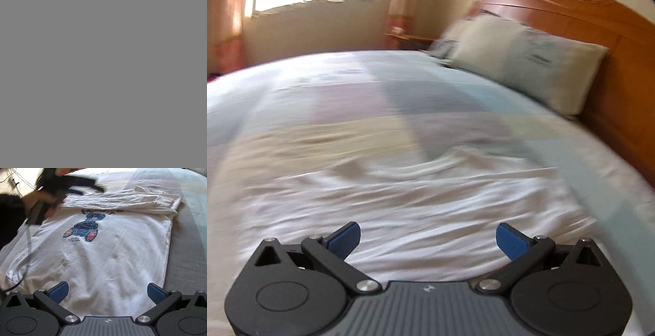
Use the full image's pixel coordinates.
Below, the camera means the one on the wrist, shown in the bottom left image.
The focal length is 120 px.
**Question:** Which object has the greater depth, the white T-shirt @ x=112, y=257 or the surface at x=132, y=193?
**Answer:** the surface at x=132, y=193

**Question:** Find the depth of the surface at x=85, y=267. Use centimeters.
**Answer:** approx. 23.4 centimeters

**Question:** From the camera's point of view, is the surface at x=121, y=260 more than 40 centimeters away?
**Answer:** no

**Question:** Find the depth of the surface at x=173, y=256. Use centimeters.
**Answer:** approx. 20.3 centimeters

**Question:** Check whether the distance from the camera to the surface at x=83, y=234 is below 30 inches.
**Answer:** yes

